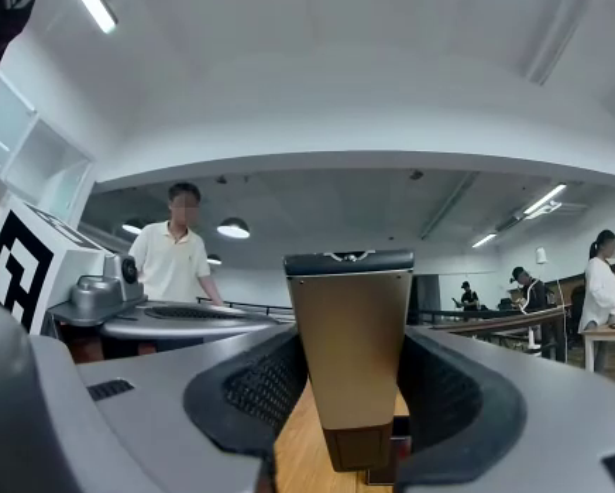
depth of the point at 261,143 5.9ft
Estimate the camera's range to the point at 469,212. 15.0ft
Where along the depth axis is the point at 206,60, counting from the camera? 7.1ft
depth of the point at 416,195 14.5ft
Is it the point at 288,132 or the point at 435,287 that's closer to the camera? The point at 288,132
